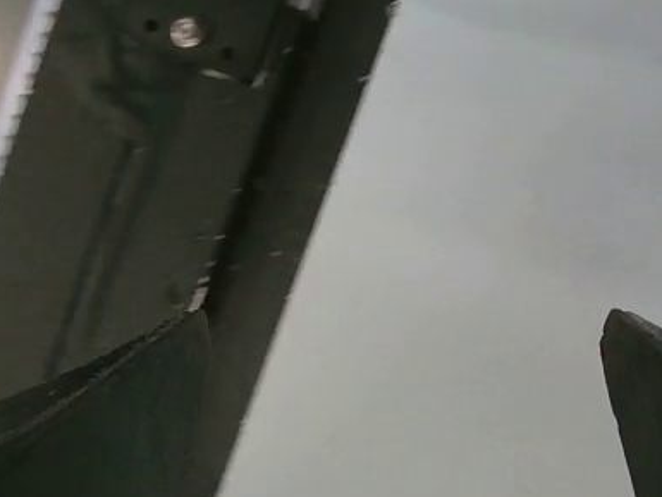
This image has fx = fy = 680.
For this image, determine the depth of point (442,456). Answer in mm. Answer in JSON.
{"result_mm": 321}
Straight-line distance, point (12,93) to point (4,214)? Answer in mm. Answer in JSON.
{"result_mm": 61}
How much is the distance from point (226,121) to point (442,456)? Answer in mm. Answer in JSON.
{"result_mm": 195}
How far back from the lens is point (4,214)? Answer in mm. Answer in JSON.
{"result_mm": 355}
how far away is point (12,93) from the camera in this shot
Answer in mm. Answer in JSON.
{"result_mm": 353}
